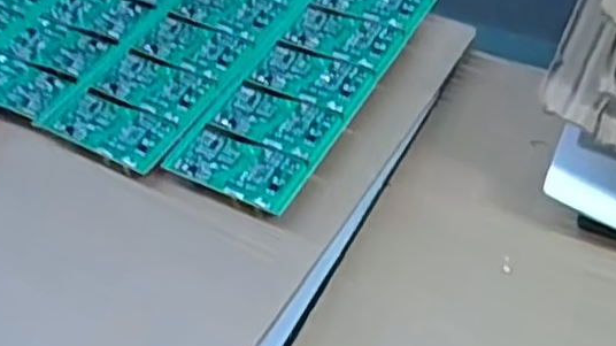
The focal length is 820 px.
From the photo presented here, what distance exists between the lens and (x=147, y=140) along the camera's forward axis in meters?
0.44

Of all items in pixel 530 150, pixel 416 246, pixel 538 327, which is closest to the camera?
pixel 538 327

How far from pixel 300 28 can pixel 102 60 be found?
4.64 inches

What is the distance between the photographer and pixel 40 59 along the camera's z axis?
0.49 metres

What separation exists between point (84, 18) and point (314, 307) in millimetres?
242

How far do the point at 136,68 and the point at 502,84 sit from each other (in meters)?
0.22

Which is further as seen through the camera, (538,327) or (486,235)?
(486,235)

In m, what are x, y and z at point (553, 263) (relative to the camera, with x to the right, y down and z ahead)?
(0.122, 0.045, 0.401)

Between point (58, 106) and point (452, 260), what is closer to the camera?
point (452, 260)

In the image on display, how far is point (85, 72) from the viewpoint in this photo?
0.48m

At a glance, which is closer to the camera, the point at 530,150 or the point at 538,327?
the point at 538,327

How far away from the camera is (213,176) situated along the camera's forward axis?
418 mm

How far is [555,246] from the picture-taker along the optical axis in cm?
40.9

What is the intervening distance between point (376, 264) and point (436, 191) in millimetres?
57

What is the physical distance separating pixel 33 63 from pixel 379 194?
0.732 feet

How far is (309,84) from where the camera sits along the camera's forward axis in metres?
0.45

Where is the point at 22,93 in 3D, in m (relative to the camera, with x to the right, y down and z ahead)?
(-0.163, -0.045, 0.473)

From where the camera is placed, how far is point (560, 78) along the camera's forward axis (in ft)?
1.25

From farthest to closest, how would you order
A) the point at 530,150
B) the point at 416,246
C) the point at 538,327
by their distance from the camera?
1. the point at 530,150
2. the point at 416,246
3. the point at 538,327

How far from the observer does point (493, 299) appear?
390 mm

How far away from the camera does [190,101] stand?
0.46 metres

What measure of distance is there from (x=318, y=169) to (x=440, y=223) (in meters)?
0.07

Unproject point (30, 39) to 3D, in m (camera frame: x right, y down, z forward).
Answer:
(-0.170, -0.082, 0.507)
